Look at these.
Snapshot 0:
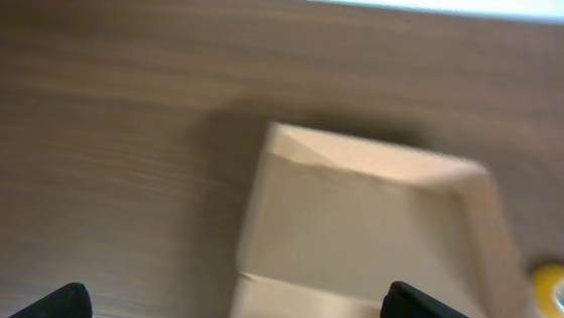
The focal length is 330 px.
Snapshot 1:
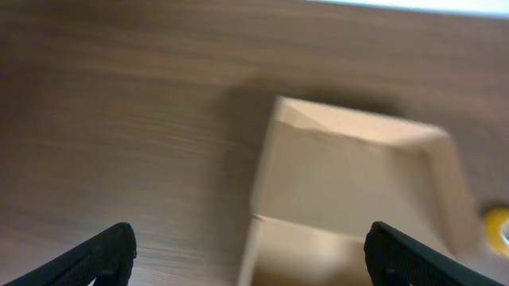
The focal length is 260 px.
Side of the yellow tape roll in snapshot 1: right.
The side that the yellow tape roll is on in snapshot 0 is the right.
